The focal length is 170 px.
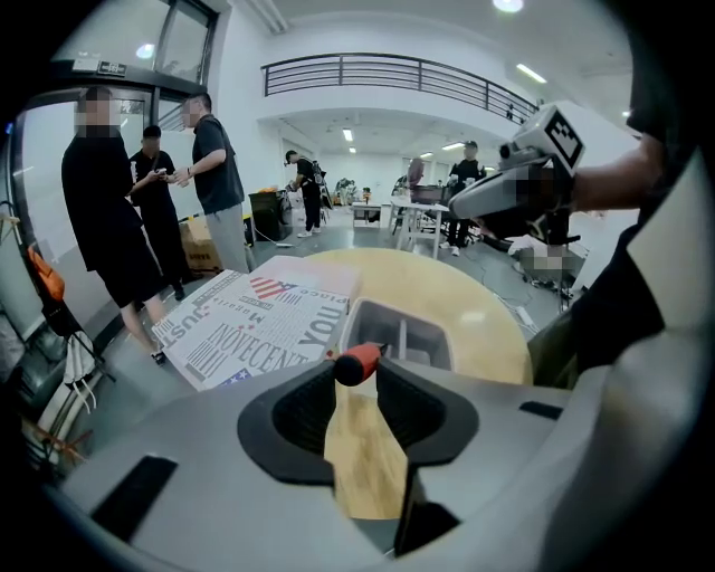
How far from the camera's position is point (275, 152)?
3208mm

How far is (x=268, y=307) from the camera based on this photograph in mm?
197

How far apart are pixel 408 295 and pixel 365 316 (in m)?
0.171

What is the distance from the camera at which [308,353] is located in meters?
0.147

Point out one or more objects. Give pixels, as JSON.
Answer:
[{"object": "screwdriver", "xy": [361, 361]}]

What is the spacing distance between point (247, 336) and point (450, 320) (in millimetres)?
326

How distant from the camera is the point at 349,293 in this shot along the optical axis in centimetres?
27.7

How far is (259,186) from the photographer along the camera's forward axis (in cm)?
285.2

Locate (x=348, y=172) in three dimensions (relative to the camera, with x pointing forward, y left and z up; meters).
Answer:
(4.903, 0.231, 3.523)

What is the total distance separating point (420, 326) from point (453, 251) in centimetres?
272.7

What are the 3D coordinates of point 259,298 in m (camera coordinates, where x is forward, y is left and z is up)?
(0.210, 0.130, -0.025)

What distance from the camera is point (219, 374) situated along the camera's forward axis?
11.7 centimetres

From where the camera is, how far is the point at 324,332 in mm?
170

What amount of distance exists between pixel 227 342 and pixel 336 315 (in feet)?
0.411

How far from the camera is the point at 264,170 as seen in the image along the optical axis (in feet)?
9.583

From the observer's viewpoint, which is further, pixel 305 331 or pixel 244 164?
pixel 244 164

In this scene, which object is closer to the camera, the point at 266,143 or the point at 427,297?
the point at 427,297

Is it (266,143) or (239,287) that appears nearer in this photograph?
(239,287)
